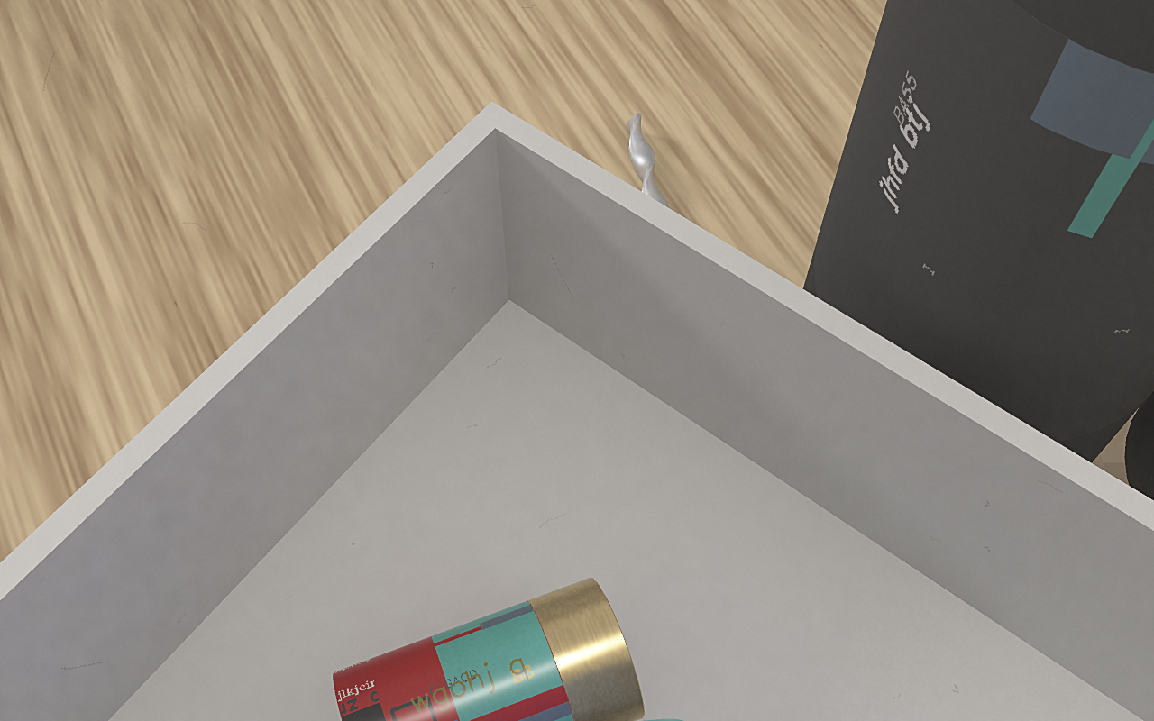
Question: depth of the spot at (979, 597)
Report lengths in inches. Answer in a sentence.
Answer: The spot at (979, 597) appears at a camera distance of 11.5 in.

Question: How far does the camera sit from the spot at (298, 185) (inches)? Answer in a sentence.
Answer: Along the camera's viewing axis, the spot at (298, 185) is 14.4 in out.

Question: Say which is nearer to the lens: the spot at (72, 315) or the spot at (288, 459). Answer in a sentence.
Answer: Between the spot at (72, 315) and the spot at (288, 459), the one more in the foreground is the spot at (288, 459).

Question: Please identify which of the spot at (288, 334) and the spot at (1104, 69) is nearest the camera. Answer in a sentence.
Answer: Looking at the spot at (288, 334) and the spot at (1104, 69), the camera sits closer to the spot at (1104, 69).

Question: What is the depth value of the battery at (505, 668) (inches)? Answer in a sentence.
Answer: From the lens, the battery at (505, 668) is about 10.1 in away.

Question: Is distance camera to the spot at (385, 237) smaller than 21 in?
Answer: Yes.

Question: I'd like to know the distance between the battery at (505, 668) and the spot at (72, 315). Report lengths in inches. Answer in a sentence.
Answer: Taking depth into account, the battery at (505, 668) and the spot at (72, 315) are 6.7 in apart.

